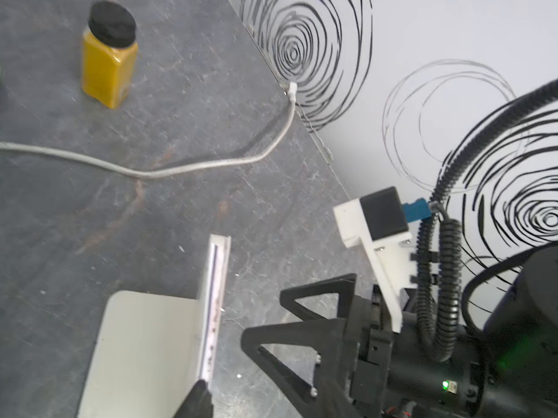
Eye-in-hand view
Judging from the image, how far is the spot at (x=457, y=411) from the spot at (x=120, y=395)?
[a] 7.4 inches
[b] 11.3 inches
b

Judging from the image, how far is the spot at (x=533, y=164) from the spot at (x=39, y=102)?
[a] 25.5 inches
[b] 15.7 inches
a

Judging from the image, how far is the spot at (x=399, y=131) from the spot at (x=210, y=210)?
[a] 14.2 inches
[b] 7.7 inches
a

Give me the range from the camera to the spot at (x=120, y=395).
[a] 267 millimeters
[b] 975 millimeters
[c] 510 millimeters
a

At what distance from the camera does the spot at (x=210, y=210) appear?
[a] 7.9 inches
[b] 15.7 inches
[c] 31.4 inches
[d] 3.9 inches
b

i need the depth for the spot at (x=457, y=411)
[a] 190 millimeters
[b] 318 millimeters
a

